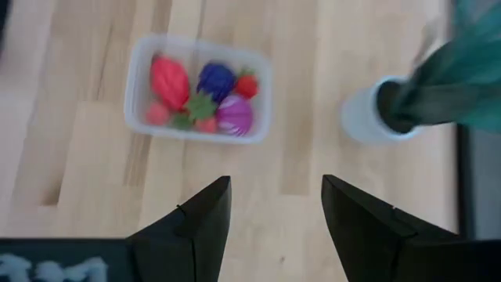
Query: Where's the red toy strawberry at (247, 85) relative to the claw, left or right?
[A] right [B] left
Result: B
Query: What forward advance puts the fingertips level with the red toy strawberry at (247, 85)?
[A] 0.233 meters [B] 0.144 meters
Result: A
